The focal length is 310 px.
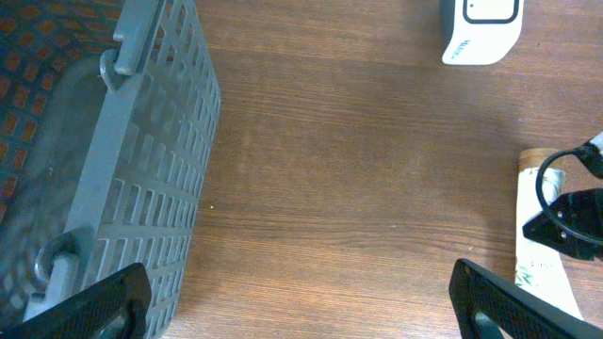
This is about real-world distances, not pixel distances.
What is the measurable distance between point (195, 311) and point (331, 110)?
331mm

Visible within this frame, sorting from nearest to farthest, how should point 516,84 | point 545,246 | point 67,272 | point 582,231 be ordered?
point 67,272
point 582,231
point 545,246
point 516,84

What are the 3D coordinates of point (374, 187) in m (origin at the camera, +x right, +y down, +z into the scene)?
(0.101, 0.024, 0.427)

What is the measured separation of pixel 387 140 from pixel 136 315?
1.320 ft

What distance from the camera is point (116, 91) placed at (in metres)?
0.17

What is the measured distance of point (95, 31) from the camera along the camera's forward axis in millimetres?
397

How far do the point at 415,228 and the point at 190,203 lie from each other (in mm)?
293

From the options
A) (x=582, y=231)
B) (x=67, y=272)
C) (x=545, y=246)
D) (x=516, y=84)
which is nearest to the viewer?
(x=67, y=272)

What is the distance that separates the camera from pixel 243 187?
0.43m

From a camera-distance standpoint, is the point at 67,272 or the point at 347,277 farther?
the point at 347,277

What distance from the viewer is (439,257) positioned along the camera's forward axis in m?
0.40

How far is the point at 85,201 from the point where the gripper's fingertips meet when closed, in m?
0.12

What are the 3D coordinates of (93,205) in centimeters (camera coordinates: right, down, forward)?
(-10.3, 1.7, 15.0)

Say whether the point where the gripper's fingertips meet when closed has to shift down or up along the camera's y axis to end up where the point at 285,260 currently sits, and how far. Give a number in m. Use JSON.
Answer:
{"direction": "down", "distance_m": 0.085}

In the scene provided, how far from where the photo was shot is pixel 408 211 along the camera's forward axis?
1.373ft

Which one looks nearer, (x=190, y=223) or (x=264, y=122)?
(x=190, y=223)

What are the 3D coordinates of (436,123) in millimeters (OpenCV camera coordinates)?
(197, -69, 447)

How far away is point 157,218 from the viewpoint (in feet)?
0.86

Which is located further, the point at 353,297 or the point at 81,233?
the point at 353,297

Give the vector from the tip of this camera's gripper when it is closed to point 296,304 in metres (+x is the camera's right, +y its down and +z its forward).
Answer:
(-0.007, 0.139, 0.298)

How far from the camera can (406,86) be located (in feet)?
1.51

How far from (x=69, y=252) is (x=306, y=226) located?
0.30 metres

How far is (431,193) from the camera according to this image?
424 mm

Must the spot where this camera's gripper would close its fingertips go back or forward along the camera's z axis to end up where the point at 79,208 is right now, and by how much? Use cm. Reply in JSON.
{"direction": "forward", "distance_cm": 5.4}

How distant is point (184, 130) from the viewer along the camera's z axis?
0.30m

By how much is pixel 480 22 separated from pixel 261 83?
0.32 meters

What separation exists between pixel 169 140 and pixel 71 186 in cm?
26.1
